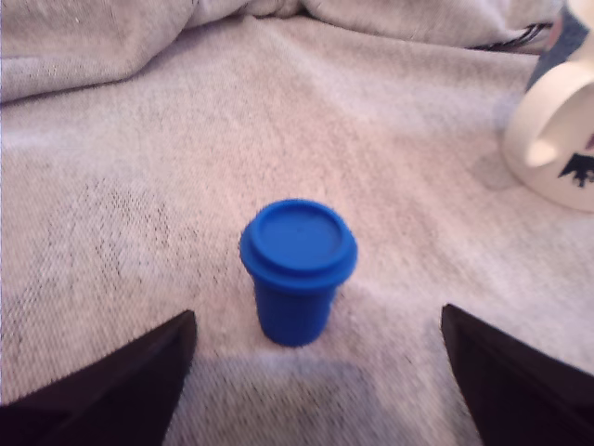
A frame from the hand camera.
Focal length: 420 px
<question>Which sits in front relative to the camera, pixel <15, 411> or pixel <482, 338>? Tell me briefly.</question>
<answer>Of pixel <15, 411> and pixel <482, 338>, the shallower in depth is pixel <15, 411>.</answer>
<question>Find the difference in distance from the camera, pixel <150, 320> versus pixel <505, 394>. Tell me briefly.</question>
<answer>The depth gap between pixel <505, 394> and the farther pixel <150, 320> is 1.8 inches.</answer>
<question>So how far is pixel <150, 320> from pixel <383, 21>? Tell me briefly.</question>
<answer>The 3D distance between pixel <150, 320> and pixel <383, 21> comes to 9.1 inches.</answer>
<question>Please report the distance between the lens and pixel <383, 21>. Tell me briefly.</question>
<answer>From the viewpoint of this photo, pixel <383, 21> is 10.7 inches away.</answer>
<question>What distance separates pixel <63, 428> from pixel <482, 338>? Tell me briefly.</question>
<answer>The distance from pixel <63, 428> to pixel <482, 338> is 3.6 inches.</answer>
